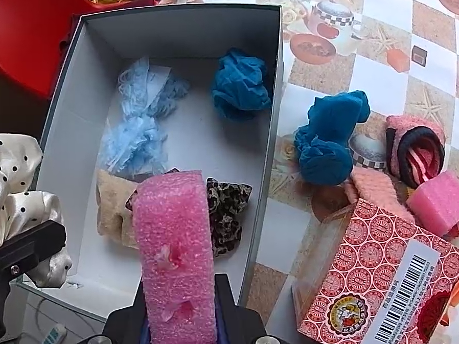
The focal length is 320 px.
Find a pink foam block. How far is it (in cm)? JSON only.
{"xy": [171, 219], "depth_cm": 8.2}
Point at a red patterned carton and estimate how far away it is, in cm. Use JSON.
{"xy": [375, 283], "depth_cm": 13.5}
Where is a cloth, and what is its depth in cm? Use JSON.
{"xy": [239, 92], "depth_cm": 25.6}
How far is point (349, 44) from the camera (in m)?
0.287
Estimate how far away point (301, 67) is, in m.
0.303
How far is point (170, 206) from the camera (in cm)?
8.2
